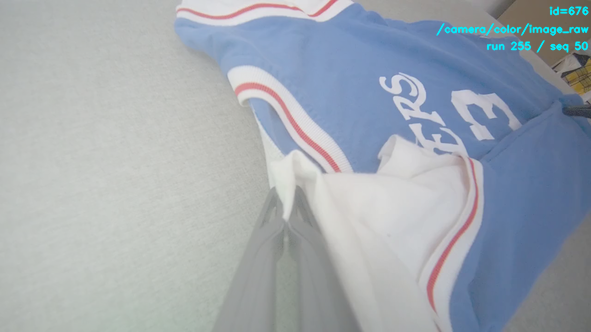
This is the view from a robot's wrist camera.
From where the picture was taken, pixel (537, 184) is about 16 centimetres away.
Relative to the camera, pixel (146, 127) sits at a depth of 12 centimetres.
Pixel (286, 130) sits 12 centimetres from the camera.
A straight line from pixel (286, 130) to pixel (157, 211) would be 7 centimetres long.
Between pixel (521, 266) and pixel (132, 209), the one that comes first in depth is pixel (132, 209).
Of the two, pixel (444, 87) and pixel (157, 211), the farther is pixel (444, 87).
